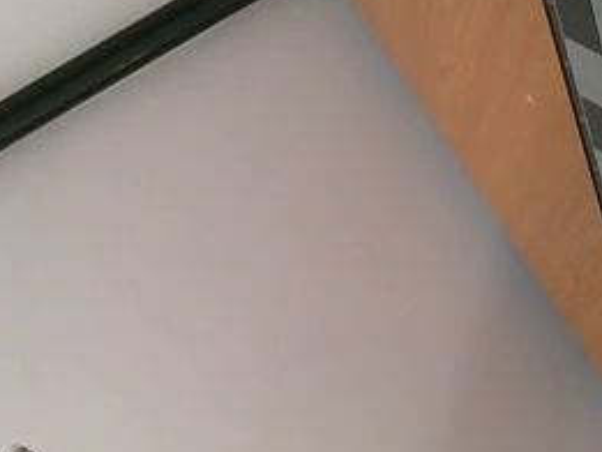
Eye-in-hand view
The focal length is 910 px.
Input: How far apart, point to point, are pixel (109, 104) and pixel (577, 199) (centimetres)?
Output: 48.7 cm
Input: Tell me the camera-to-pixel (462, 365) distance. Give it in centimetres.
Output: 76.7 cm
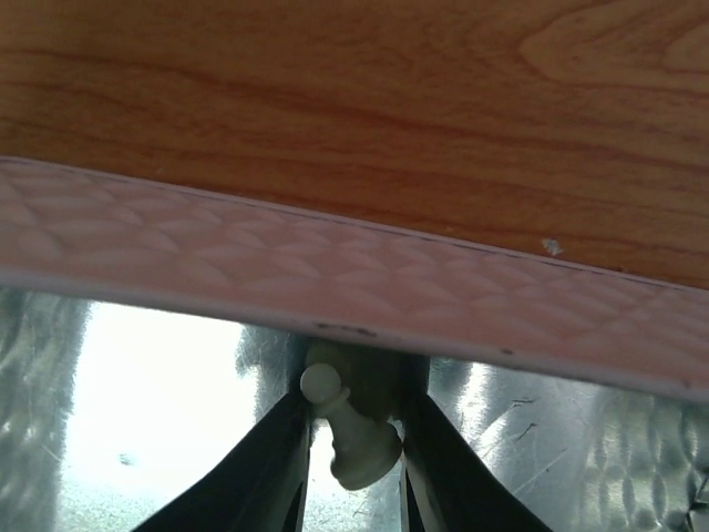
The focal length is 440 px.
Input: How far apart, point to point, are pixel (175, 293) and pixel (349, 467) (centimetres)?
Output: 6.5 cm
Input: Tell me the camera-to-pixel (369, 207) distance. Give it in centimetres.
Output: 8.6 cm
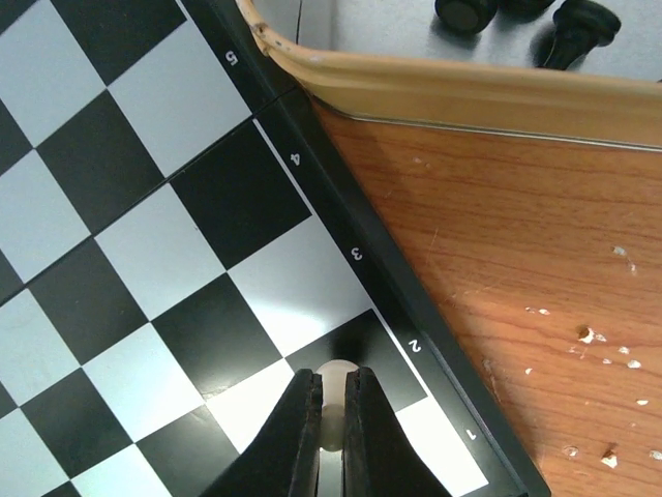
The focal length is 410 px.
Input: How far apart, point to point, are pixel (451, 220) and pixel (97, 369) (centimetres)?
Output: 12.5 cm
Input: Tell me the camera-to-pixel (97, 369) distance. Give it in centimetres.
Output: 13.4 cm
